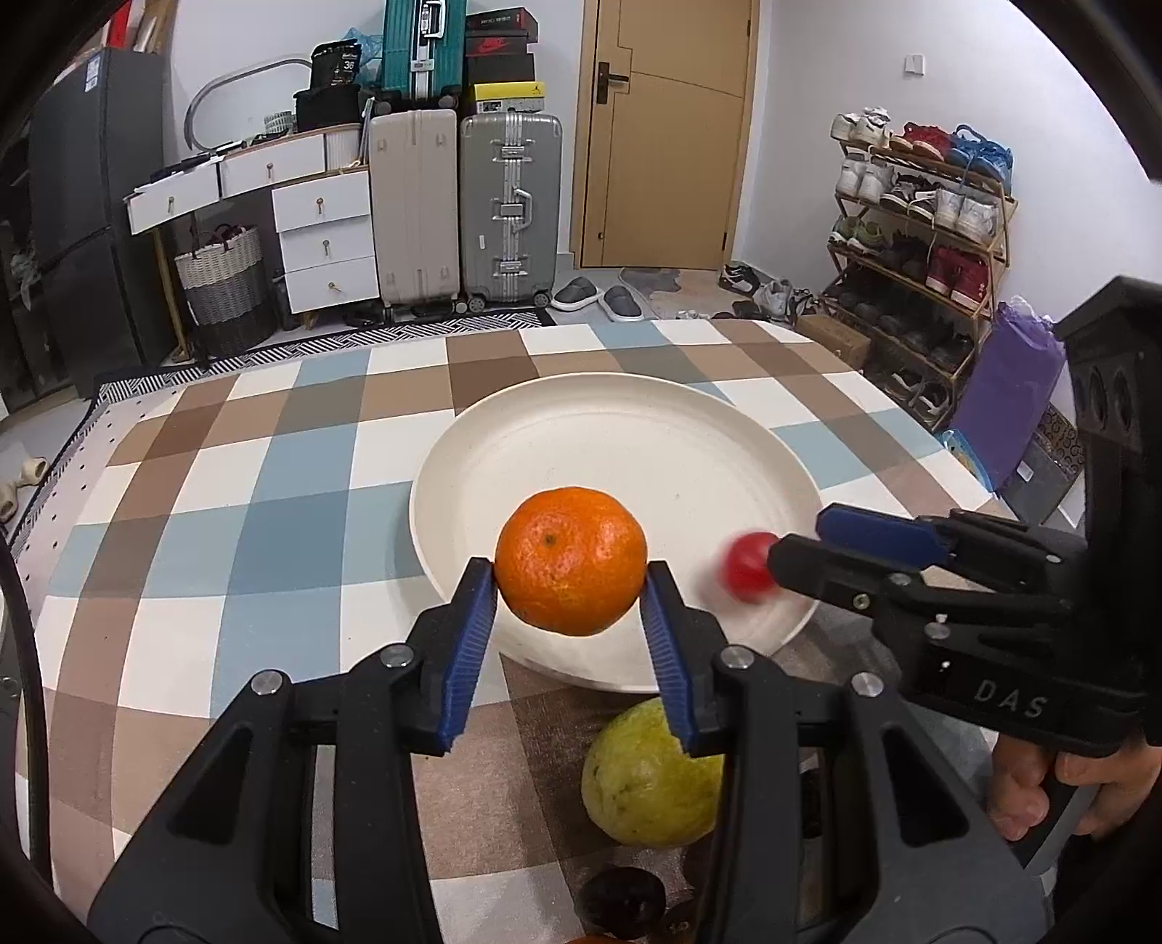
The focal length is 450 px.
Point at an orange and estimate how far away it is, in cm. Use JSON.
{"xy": [572, 560], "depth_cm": 11.2}
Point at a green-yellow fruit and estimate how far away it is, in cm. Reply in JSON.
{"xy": [651, 781], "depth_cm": 10.0}
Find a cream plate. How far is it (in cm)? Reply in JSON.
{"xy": [728, 414], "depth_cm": 29.3}
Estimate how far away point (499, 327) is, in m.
1.69
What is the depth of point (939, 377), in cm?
116.8
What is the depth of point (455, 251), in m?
1.65
